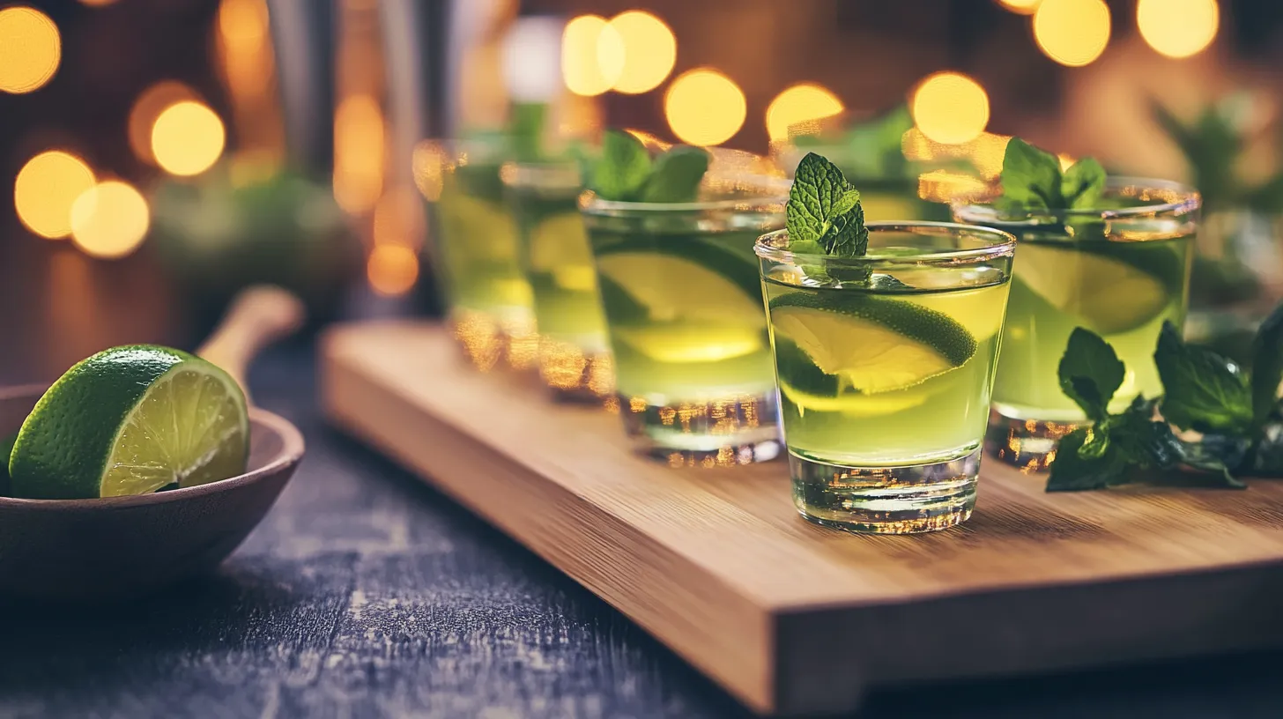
[request] For this image, determine the depth of the halved lime near <132, 427>.
[reply] Close to 50.7 cm.
[request] Depth reading at the lime wedge near <870, 339>?
[reply] The depth is 49.7 cm.
[request] Which of these is closer to the viewer: the surface at <485, 243> or the fresh mint garnish near <646, 171>?
[reply] The nearer one is the fresh mint garnish near <646, 171>.
[request] how far away is the glass rim near <900, 225> from the camera in this shot
[reply] Somewhere near 52.6 cm.
[request] How far does the camera sit from the glass base near <886, 494>?
[reply] Somewhere near 50.4 cm.
